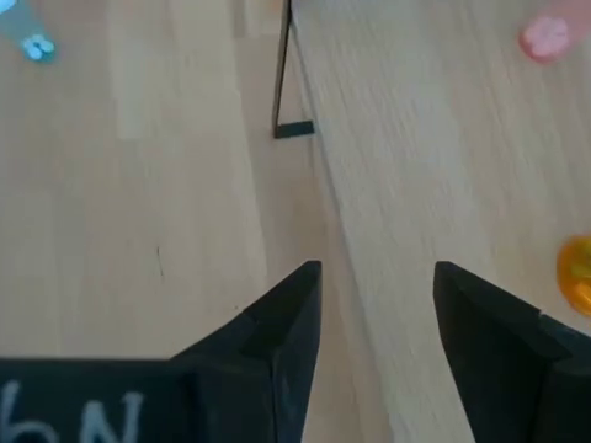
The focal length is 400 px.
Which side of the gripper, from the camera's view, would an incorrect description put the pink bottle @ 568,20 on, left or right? left
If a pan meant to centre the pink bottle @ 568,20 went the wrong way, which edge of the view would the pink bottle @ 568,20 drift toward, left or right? right
